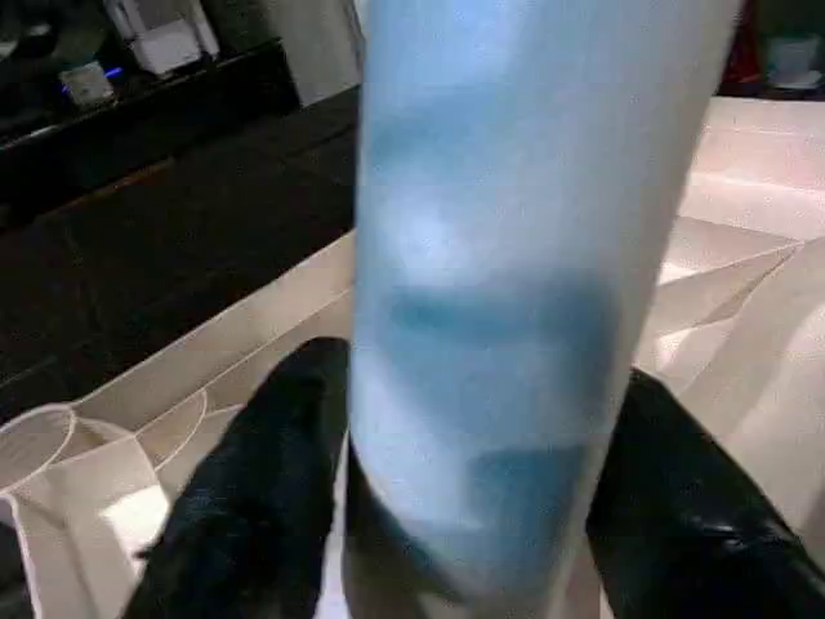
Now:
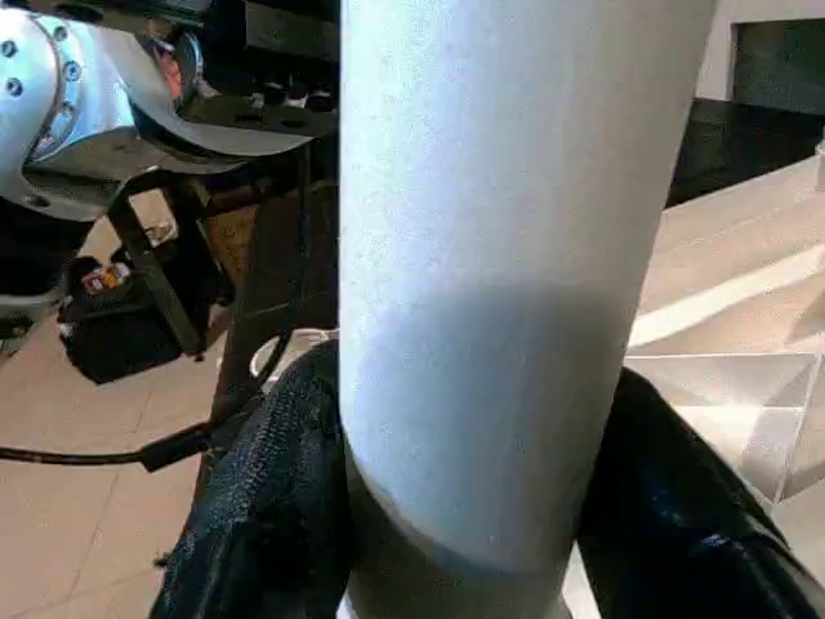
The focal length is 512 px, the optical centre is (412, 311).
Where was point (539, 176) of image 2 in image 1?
moved
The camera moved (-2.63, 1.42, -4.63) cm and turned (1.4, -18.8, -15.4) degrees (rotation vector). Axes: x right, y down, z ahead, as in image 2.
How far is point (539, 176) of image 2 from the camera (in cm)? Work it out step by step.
Match in image 1: it moved, so can't triangulate
Depth by eye ~ 5.0 cm
